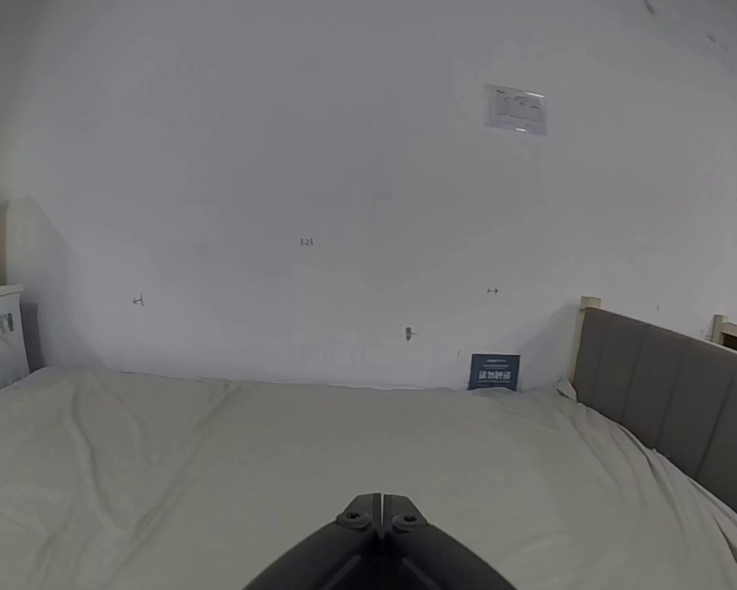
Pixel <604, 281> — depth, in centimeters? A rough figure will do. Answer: The camera is 115 cm from pixel <604, 281>.
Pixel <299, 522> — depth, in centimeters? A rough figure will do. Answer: The camera is 49 cm from pixel <299, 522>.
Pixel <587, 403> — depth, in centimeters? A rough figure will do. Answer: The camera is 94 cm from pixel <587, 403>.
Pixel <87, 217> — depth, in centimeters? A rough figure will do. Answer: The camera is 114 cm from pixel <87, 217>.
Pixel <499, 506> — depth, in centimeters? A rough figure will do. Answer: The camera is 52 cm from pixel <499, 506>.
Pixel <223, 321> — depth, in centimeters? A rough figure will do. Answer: The camera is 117 cm from pixel <223, 321>.
